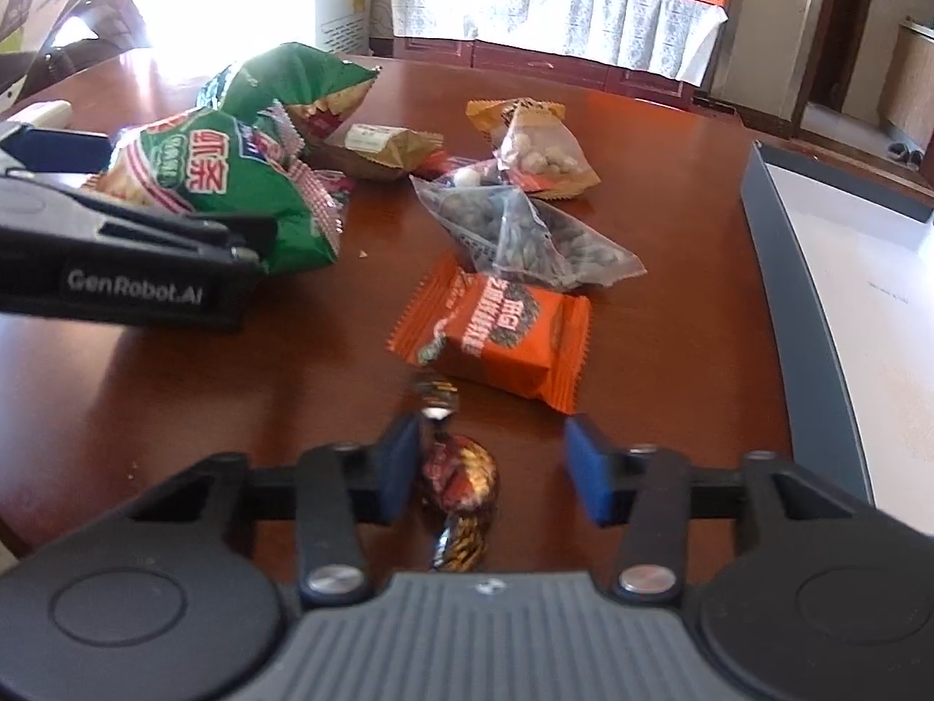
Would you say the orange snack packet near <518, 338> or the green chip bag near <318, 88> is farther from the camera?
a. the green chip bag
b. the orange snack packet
a
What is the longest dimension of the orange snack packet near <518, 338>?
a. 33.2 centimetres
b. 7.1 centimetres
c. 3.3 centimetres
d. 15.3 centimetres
b
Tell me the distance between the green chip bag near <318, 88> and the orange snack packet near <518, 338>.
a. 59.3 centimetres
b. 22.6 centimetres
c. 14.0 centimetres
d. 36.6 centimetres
b
